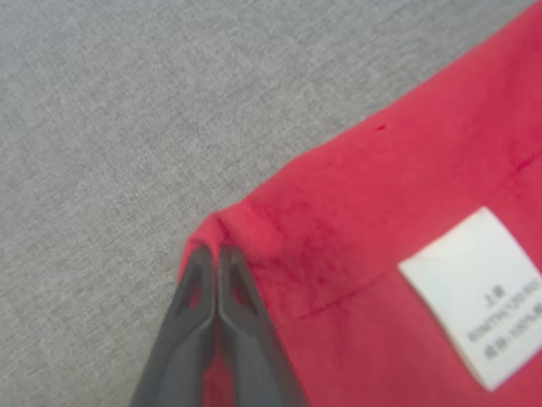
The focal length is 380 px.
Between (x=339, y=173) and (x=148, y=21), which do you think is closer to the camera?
(x=339, y=173)

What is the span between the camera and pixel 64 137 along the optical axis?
0.118 metres

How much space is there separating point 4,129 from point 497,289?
0.153 metres

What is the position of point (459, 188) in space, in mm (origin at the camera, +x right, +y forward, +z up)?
(47, 101, 4)

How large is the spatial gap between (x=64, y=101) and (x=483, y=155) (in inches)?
5.04

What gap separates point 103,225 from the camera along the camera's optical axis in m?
0.105

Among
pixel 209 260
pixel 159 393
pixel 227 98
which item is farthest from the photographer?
pixel 227 98

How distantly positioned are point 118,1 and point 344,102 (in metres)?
0.096

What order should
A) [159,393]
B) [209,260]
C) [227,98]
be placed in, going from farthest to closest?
[227,98], [209,260], [159,393]

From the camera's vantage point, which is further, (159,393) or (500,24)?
(500,24)

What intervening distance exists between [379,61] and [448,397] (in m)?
0.091

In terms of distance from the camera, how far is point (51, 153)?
11.6 cm

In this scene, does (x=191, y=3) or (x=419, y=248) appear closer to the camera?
(x=419, y=248)

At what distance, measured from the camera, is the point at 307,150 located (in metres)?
0.108

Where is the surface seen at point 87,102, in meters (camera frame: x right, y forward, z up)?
(-0.062, 0.122, 0.034)

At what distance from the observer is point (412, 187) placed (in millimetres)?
102

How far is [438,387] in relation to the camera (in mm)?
86

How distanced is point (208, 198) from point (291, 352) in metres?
0.046

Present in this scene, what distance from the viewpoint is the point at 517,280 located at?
0.305 feet

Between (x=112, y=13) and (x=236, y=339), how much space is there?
128 millimetres

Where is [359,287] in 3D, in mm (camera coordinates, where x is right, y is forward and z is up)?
(21, 95, -20)

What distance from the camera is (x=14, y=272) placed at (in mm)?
102

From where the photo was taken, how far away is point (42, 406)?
0.295ft
